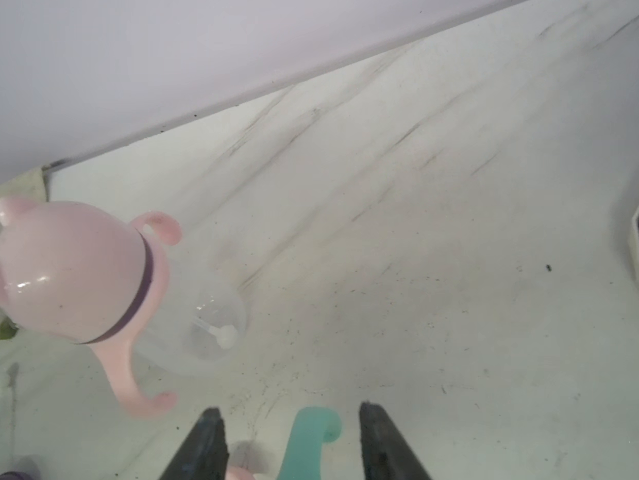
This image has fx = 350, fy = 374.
Out of point [557, 34] and point [97, 213], which is closer in?
(a) point [557, 34]
(b) point [97, 213]
b
I want to know how far point [503, 5] is from the camera.
(a) 377 mm
(b) 721 mm
a
Does point [449, 450] appear deeper in the image than point [382, 86]?
(a) No
(b) Yes
a
Find the distance between point [70, 398] and the camera.
(a) 648 mm
(b) 326 mm
b
